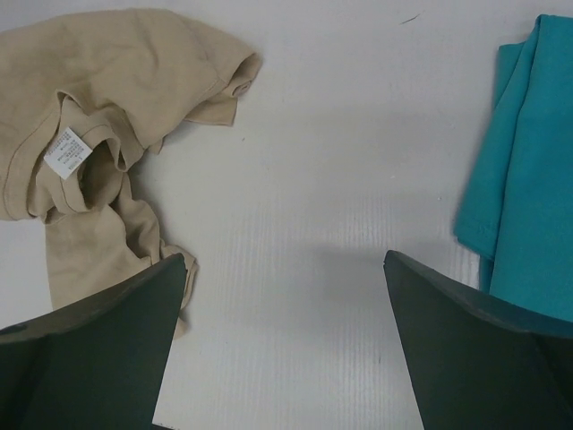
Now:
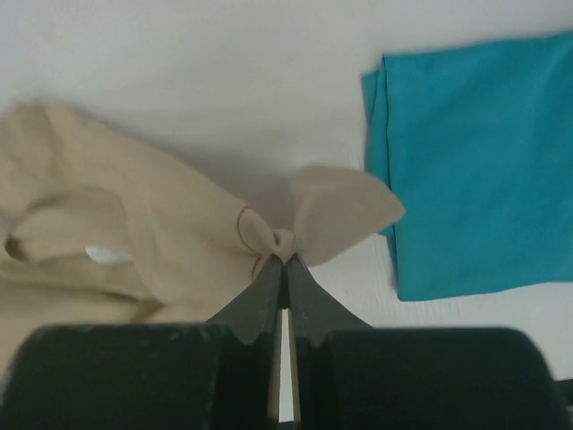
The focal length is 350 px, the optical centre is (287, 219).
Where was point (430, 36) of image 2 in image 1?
out of view
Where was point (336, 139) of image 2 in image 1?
[443, 118]
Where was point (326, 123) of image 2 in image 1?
[435, 97]
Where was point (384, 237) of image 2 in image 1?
[477, 255]
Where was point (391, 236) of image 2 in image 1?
[489, 256]
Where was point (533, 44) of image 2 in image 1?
out of view
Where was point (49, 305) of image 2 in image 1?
[79, 225]
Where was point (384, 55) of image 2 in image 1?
[542, 15]
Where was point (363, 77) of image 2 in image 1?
[500, 46]
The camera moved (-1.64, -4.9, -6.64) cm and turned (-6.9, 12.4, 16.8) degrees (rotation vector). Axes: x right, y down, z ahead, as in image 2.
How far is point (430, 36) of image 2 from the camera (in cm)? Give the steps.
In image 1: out of view, so can't triangulate
Estimated depth ≈ 29.5 cm
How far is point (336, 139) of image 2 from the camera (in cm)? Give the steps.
In image 1: (443, 118)
Lens distortion: small
Corrected for the turn = (443, 118) rotated by (6.9, -12.4, -16.8) degrees = (325, 48)
Disparity in y = 48 - 139 = -91 px
Pixels from centre = 48 - 219 = -171 px
Depth = (focal length × move down - pixels from centre × move ahead) / disparity = (350 × (-4.9) - (-171) × (-6.64)) / (-91) = (-1715 - 1135.44) / (-91) = -2850.44 / (-91) = 31.3 cm
